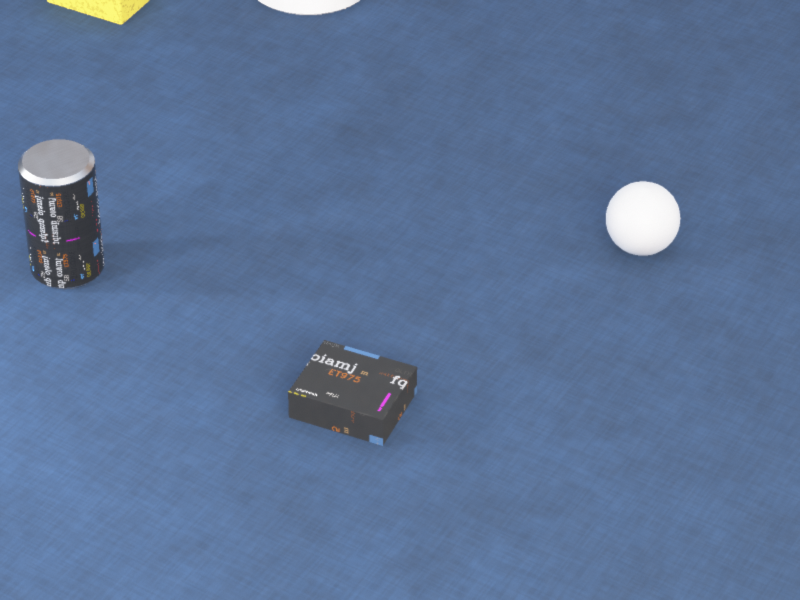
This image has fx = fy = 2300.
> Compute the norm of the vector from the can @ (61, 213) to the ball @ (642, 218). Report lengths in metres.
0.51
> The point at (457, 579) is how far from the box @ (352, 392) (metres)?
0.20
> When you look at this photo, can you tell me which of the two, the point at (282, 164) or the box @ (352, 392), is positioned farther away from the camera that took it?
point at (282, 164)
> Work out how far the can @ (61, 213) is from the camera's viewpoint. Report lengths in metres.
1.98
> How far away from the viewer does the ball @ (642, 218) sit (metres)?
2.04
